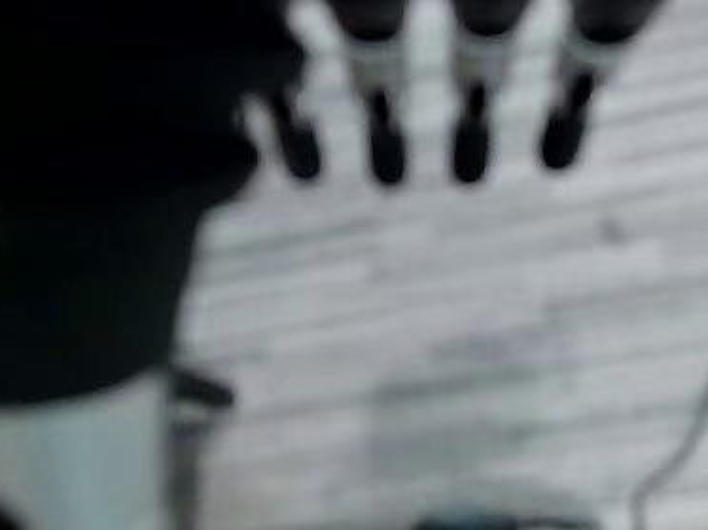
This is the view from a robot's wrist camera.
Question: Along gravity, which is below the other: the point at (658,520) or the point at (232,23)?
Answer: the point at (658,520)

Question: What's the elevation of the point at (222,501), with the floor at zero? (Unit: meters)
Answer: 0.000 m

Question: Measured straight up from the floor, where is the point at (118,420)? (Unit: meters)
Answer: 0.517 m

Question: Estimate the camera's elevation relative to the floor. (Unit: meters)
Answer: 0.614 m

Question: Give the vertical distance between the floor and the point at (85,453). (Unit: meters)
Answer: 0.516 m

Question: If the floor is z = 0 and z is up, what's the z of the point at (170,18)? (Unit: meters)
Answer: 0.563 m

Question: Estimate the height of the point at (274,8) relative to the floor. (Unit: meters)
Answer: 0.558 m

